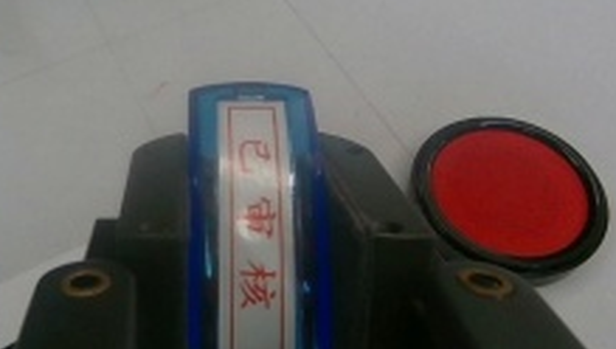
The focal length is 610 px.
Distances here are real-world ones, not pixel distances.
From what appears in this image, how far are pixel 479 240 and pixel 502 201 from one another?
20mm

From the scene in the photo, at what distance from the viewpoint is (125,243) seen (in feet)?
0.238

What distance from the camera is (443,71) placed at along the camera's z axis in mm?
294

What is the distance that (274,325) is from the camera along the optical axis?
8.2 cm

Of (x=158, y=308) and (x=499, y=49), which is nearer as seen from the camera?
(x=158, y=308)

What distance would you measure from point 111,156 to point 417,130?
0.133 meters

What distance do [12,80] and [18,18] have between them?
0.043m

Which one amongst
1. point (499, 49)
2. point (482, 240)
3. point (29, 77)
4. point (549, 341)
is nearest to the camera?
point (549, 341)

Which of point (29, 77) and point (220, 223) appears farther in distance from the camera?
point (29, 77)

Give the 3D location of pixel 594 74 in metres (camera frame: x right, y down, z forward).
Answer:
(0.125, -0.045, 0.298)

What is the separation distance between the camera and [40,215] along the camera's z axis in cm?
24.0

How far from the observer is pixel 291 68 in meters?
0.290

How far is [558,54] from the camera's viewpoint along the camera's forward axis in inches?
11.96

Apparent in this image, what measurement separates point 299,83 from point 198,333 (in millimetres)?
215

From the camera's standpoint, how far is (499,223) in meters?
0.239

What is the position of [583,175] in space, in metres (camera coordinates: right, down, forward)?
(0.101, 0.000, 0.252)

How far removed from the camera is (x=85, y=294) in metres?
0.065
